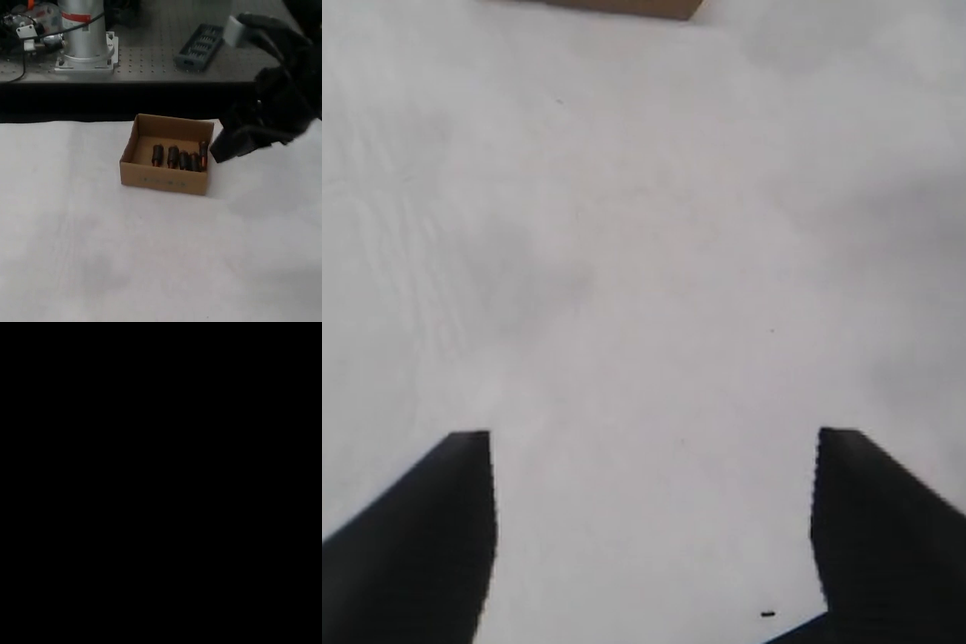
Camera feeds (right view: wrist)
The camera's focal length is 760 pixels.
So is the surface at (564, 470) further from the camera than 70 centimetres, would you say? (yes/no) No.
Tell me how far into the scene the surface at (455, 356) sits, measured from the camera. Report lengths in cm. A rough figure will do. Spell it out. Forty centimetres.
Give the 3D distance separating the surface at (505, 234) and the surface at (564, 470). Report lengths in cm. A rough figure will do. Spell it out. Thirteen centimetres.
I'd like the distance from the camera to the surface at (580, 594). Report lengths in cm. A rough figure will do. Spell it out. Thirty-nine centimetres.
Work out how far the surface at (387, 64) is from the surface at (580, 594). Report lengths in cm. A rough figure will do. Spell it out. Thirty centimetres.
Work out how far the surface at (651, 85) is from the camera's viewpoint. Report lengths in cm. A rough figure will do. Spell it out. Forty-eight centimetres.
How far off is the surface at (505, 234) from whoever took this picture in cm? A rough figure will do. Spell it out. Forty-two centimetres.
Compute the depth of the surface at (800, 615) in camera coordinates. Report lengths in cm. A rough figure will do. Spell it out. Forty-three centimetres.
